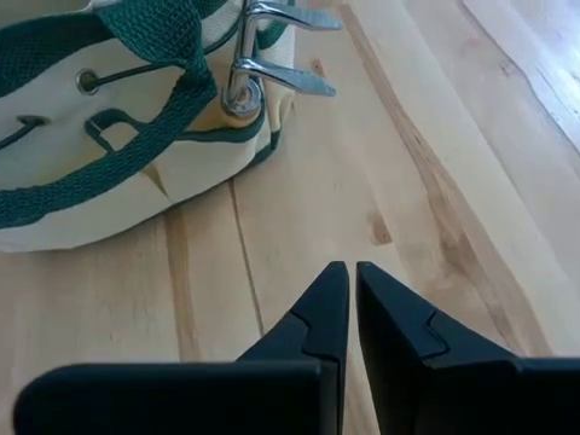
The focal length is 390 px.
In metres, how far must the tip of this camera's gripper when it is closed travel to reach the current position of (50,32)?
0.12

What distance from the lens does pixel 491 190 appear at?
24.2cm

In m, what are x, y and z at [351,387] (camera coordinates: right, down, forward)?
(0.031, 0.086, 0.197)

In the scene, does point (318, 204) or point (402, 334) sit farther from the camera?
point (318, 204)

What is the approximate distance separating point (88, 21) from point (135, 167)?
0.05 m

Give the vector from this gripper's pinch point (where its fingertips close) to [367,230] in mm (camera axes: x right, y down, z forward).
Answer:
(29, -10, 129)

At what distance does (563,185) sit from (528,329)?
0.10 metres

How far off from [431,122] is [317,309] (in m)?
0.23

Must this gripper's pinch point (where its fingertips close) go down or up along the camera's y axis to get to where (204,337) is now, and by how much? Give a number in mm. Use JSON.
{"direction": "down", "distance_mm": 47}

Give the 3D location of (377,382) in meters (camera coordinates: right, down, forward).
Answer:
(0.019, 0.036, 0.085)

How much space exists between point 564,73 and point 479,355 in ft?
1.03

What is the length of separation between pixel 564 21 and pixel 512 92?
0.10 m

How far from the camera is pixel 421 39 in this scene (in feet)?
1.01

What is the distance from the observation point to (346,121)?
0.28 meters

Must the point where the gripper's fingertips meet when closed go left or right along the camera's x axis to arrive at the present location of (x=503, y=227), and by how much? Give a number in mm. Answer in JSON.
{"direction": "right", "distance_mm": 111}

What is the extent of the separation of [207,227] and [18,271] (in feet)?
0.37

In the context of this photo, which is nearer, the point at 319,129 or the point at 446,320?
the point at 446,320

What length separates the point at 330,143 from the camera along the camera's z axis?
0.27m

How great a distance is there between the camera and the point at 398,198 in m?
0.24

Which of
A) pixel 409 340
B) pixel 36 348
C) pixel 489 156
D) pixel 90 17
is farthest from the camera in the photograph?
pixel 489 156

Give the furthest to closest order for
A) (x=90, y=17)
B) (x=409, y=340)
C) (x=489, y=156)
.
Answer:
1. (x=489, y=156)
2. (x=90, y=17)
3. (x=409, y=340)

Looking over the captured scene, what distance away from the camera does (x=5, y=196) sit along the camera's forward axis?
132 mm

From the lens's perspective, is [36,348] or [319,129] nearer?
[36,348]

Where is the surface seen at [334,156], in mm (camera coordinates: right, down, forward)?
(30, -41, 265)

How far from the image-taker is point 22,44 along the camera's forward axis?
11.9 cm

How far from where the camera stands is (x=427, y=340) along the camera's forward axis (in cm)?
6.4

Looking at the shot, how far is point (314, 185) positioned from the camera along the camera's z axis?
255 millimetres
